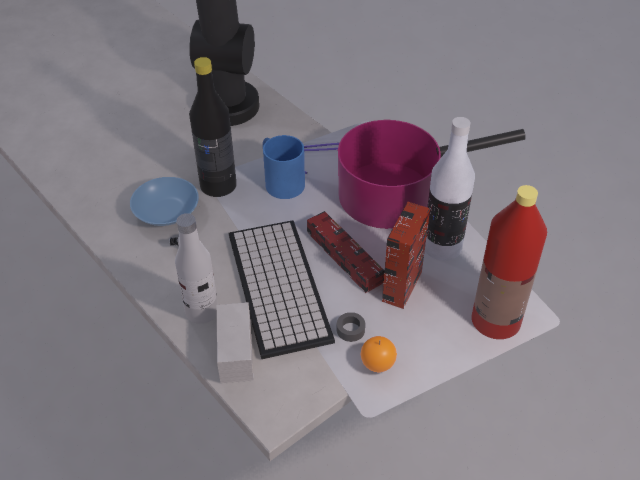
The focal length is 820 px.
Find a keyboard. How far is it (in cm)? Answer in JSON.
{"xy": [280, 290], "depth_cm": 148.9}
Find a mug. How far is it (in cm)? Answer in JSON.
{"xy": [284, 173], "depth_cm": 162.1}
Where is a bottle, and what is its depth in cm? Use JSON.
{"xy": [450, 196], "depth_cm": 143.4}
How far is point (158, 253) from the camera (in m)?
1.572
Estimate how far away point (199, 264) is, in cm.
135.3
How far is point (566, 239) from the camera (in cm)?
270.4
